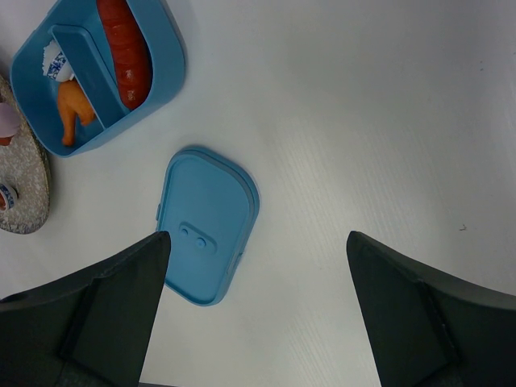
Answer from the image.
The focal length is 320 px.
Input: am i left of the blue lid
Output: no
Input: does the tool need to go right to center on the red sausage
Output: no
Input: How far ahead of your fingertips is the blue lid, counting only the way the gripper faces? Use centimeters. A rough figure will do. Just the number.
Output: 11
